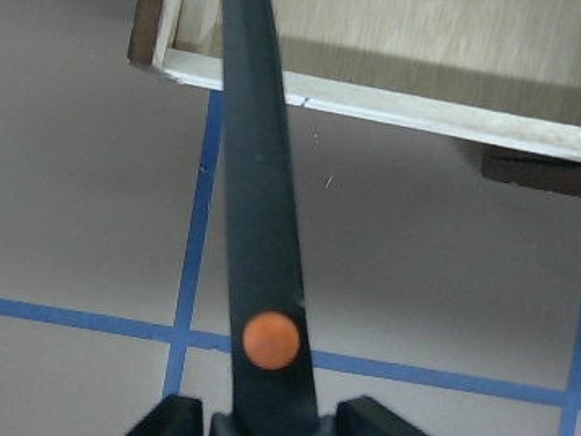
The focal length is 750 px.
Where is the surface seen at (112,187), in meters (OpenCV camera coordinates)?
(-0.106, -0.018, 0.439)

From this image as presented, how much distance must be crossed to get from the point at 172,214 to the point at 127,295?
56 millimetres

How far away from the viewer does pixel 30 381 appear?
44.9 centimetres

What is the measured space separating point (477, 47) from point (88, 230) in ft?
0.801

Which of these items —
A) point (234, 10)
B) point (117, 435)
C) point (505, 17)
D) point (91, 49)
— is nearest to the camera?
point (234, 10)

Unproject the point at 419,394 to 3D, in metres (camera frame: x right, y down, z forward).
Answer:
(0.077, 0.106, 0.477)

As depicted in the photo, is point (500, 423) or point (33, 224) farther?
point (500, 423)

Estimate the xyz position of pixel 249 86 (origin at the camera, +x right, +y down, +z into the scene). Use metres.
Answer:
(-0.009, -0.028, 0.157)

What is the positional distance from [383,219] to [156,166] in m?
0.140

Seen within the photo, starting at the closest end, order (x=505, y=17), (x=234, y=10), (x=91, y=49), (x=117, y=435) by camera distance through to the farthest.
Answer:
(x=234, y=10) → (x=505, y=17) → (x=91, y=49) → (x=117, y=435)

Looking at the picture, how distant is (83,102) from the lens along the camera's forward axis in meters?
0.431

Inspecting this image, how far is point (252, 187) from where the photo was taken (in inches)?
5.96

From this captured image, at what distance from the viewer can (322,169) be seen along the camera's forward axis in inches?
17.82

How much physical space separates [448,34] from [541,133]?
0.227ft

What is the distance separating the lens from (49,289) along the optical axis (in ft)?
1.454

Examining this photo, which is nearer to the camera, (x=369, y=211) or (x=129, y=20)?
(x=129, y=20)

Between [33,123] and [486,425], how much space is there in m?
0.328

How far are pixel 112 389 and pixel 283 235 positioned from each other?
0.339 m

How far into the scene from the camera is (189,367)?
1.505ft

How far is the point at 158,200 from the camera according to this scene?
0.444 meters

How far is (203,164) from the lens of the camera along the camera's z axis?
0.444 metres

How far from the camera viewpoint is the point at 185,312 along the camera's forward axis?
45.4 cm

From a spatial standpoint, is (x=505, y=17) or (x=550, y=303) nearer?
(x=505, y=17)
